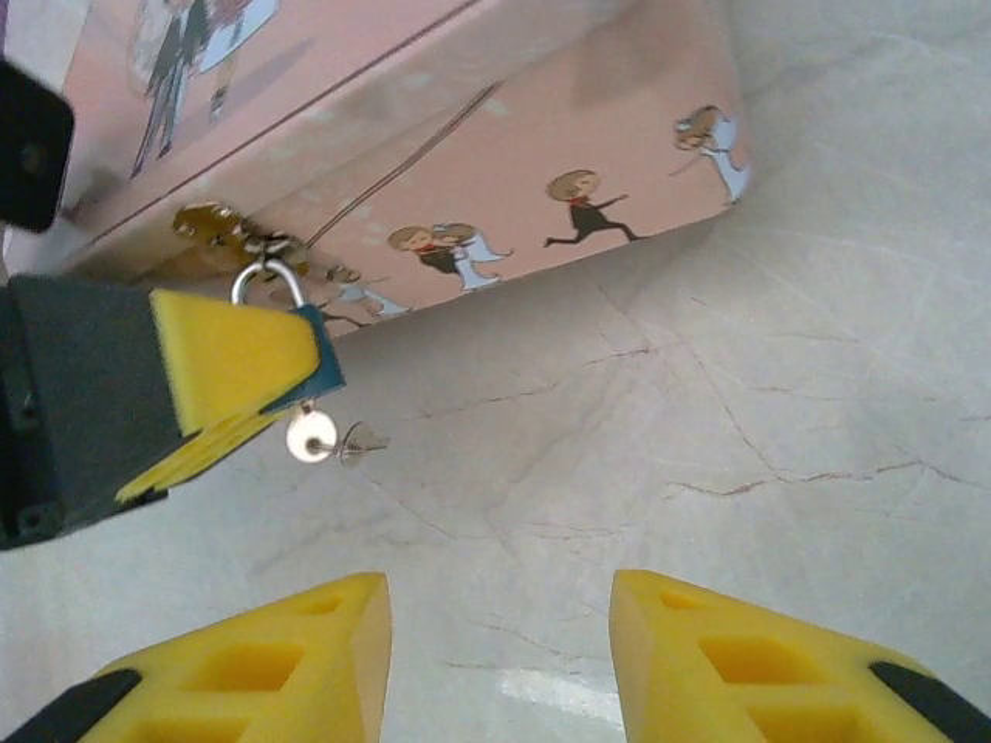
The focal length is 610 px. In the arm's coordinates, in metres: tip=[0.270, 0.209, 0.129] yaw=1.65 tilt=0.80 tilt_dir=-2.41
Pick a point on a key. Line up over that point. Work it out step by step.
Key: at (315, 435)
Spot straight below the gripper: (698, 529)
Offset right in the image ≈ -0.081 m
Offset up in the image ≈ 0.029 m
Image right, in the arm's axes = (cos(yaw), sin(yaw)) = (cos(1.65), sin(1.65)) = (-0.079, 0.997)
Image up, in the arm's axes = (-sin(yaw), cos(yaw)) = (-0.997, -0.079)
Move = offset right × image right + offset up × image up = -0.081 × (-0.079, 0.997) + 0.029 × (-0.997, -0.079) = (-0.023, -0.083) m
New position = tip + move = (0.270, 0.209) + (-0.023, -0.083) = (0.247, 0.126) m
Length of the move = √((-0.023)² + (-0.083)²) = 0.086 m
Lined up before the move (within 0.02 m)? 0.086 ≥ 0.02, so no
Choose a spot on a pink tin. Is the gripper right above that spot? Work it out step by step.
Pink tin: at (589, 140)
Spot straight below the gripper: (698, 529)
Offset right in the image ≈ 0.003 m
Offset up in the image ≈ 0.091 m
Image right, in the arm's axes = (cos(yaw), sin(yaw)) = (cos(1.65), sin(1.65)) = (-0.079, 0.997)
Image up, in the arm's axes = (-sin(yaw), cos(yaw)) = (-0.997, -0.079)
Move = offset right × image right + offset up × image up = 0.003 × (-0.079, 0.997) + 0.091 × (-0.997, -0.079) = (-0.091, -0.004) m
New position = tip + move = (0.270, 0.209) + (-0.091, -0.004) = (0.179, 0.205) m
Length of the move = √((-0.091)² + (-0.004)²) = 0.091 m
Lined up (within 0.02 m)? 0.091 ≥ 0.02, so no
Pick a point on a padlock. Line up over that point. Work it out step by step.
Padlock: at (265, 284)
Spot straight below the gripper: (698, 529)
Offset right in the image ≈ -0.096 m
Offset up in the image ≈ 0.074 m
Image right, in the arm's axes = (cos(yaw), sin(yaw)) = (cos(1.65), sin(1.65)) = (-0.079, 0.997)
Image up, in the arm's axes = (-sin(yaw), cos(yaw)) = (-0.997, -0.079)
Move = offset right × image right + offset up × image up = -0.096 × (-0.079, 0.997) + 0.074 × (-0.997, -0.079) = (-0.066, -0.102) m
New position = tip + move = (0.270, 0.209) + (-0.066, -0.102) = (0.204, 0.107) m
Length of the move = √((-0.066)² + (-0.102)²) = 0.121 m
Lined up before the move (within 0.02 m)? 0.121 ≥ 0.02, so no
